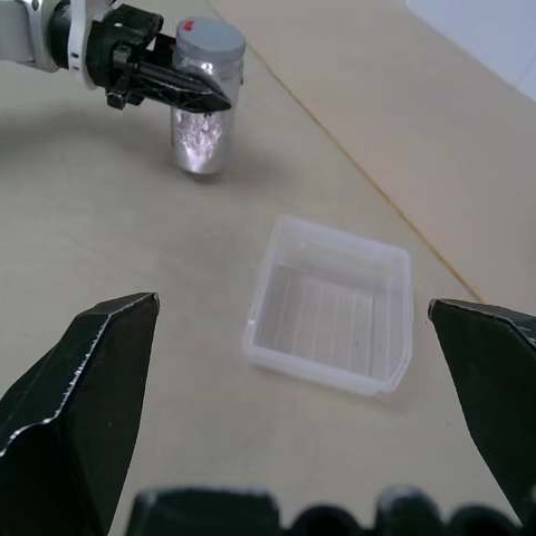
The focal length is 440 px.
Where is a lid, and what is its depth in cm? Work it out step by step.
Pixel: (210, 39)
Edge pixels: (176, 40), (245, 40)
Size in the image = 245 − 176 = 69 px
Physical size ≈ 5.2 cm
Distance from the camera = focal length × physical size ÷ size in the image = 440 × 5.2 ÷ 69 = 33.2 cm
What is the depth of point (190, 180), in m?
0.379
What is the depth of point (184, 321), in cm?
29.0
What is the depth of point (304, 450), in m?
0.250
